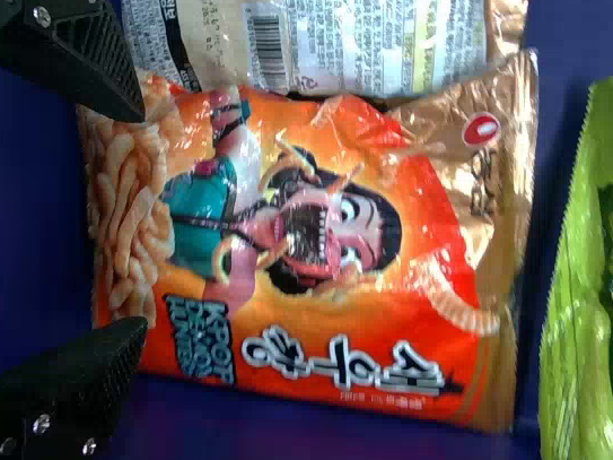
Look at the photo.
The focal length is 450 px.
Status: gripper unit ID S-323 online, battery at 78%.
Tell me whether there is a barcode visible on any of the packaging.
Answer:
Yes, there is.
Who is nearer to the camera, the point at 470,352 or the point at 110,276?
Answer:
the point at 470,352
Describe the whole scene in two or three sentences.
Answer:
A shiny orange and gold snack bag with a cartoon character and Korean lettering lies on a dark blue surface, between the black fingers of a gripper. Part of another package, with printed text and a barcode, is visible above it. A bright green package is partly in view at the right edge.
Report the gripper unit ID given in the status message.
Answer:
S-323
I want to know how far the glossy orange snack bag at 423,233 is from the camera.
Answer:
6.9 in
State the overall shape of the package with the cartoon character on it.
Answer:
Roughly rectangular
